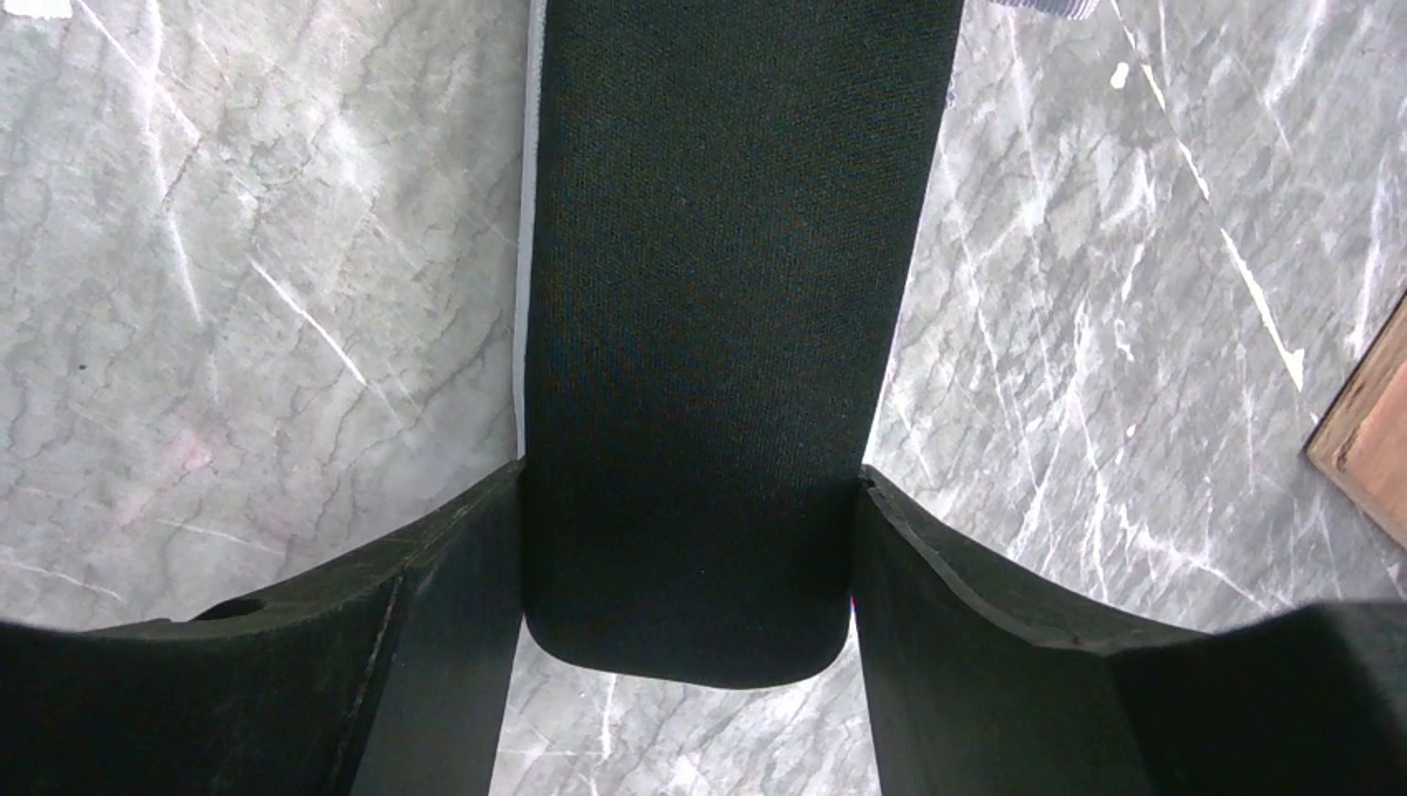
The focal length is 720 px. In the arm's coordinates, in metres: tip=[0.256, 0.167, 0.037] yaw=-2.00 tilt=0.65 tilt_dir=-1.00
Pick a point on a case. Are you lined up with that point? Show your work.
Case: pixel (714, 249)
Where the gripper would land if it went straight down: (688, 484)
Offset right in the image ≈ -0.001 m
Offset up in the image ≈ 0.050 m
Image right, in the arm's axes = (cos(yaw), sin(yaw)) = (cos(-2.00), sin(-2.00)) = (-0.416, -0.909)
Image up, in the arm's axes = (-sin(yaw), cos(yaw)) = (0.909, -0.416)
Move = offset right * image right + offset up * image up = -0.001 * (-0.416, -0.909) + 0.050 * (0.909, -0.416) = (0.046, -0.020) m
Goal = tip + move = (0.256, 0.167) + (0.046, -0.020) = (0.302, 0.147) m
Length of the move = sqrt(0.046^2 + (-0.020)^2) = 0.050 m
Lined up (within 0.02 m)? 0.050 >= 0.02, so no
